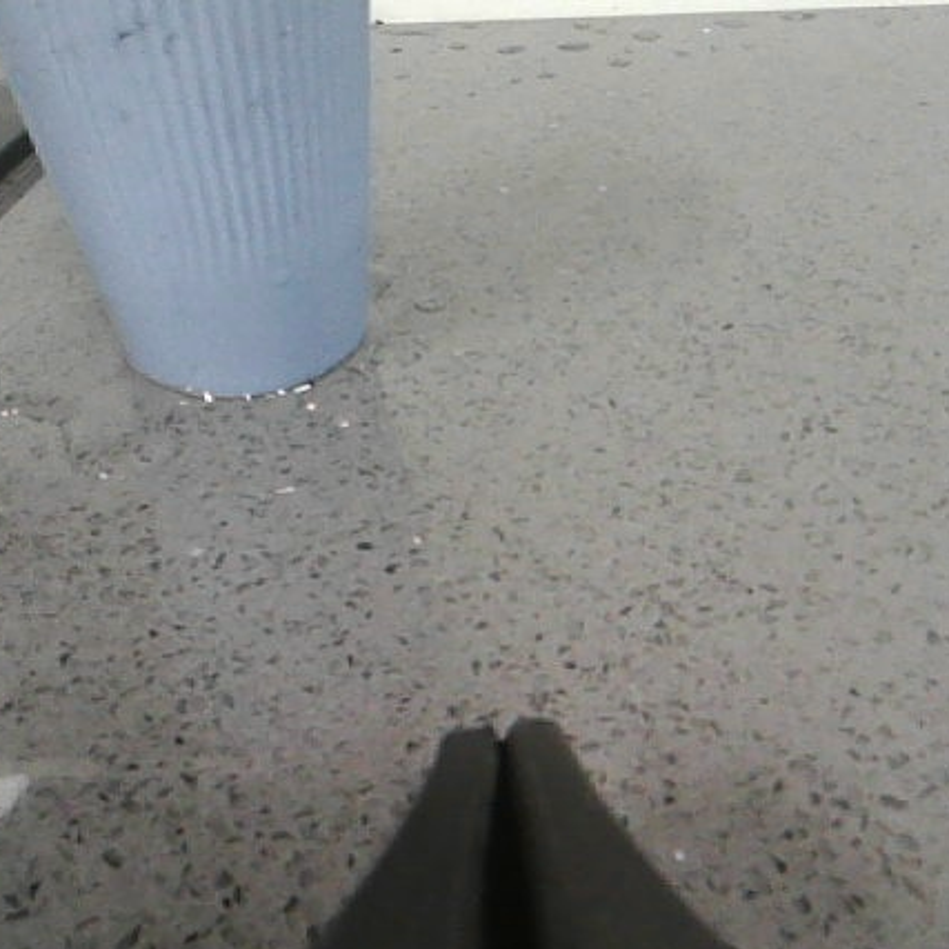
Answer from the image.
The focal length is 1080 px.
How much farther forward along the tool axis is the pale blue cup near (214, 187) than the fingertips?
4.7 inches
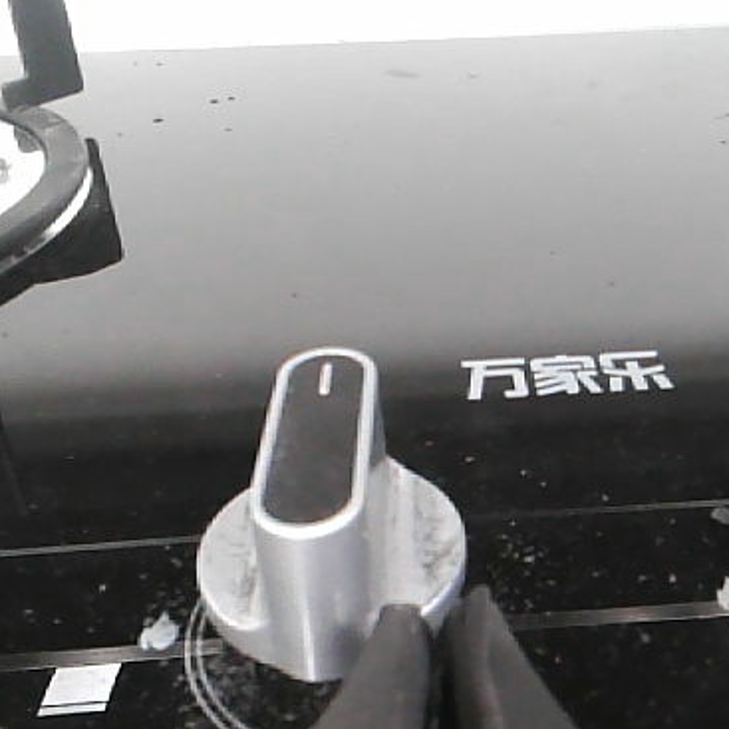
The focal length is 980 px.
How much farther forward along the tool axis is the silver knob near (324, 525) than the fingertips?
0.6 inches
